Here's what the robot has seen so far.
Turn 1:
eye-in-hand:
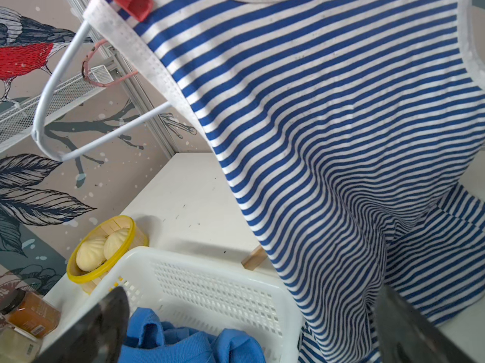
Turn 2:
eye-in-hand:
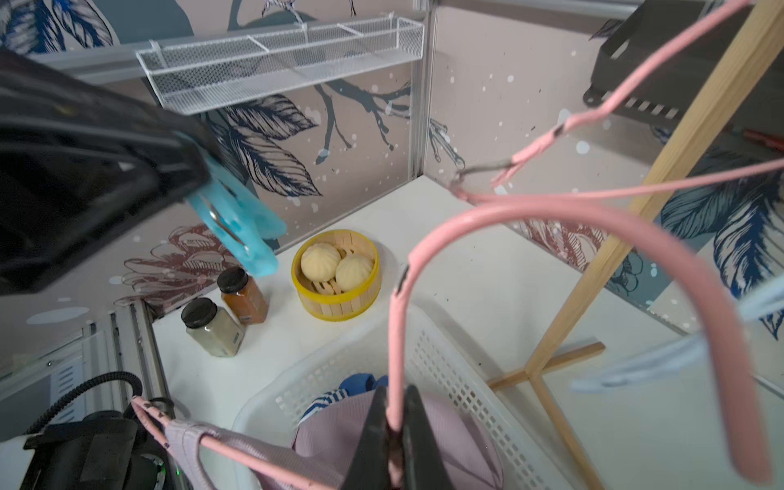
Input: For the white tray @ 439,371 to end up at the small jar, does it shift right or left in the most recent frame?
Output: Left
